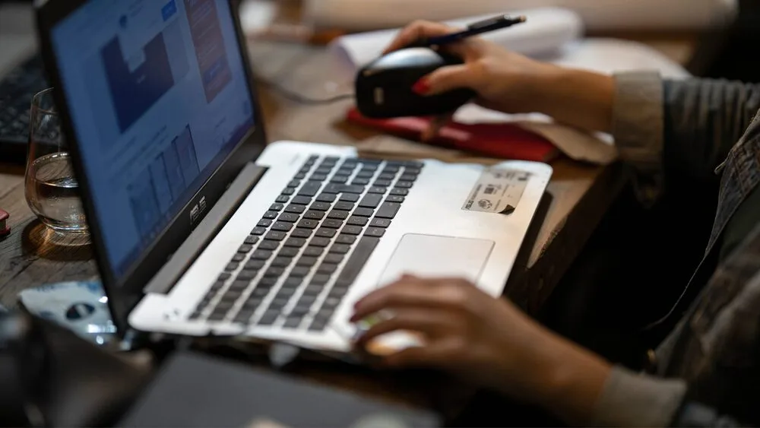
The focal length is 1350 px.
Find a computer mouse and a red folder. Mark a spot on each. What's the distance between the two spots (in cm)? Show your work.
Computer mouse: pixel (400, 82), depth: about 125.6 cm
Red folder: pixel (470, 137), depth: about 126.2 cm
Gap across the image: about 8.2 cm
Depth gap = 126.2 - 125.6 = 0.6 cm
Straight-line distance = sqrt(gap across the image^2 + depth gap^2) = sqrt(8.2^2 + 0.6^2) = 8.2 cm
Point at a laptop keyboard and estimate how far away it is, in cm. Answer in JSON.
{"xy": [311, 245], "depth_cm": 106.0}
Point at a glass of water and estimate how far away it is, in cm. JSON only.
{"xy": [51, 171], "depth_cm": 113.1}
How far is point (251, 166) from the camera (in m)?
1.19
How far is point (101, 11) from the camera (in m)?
0.98
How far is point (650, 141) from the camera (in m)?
1.25
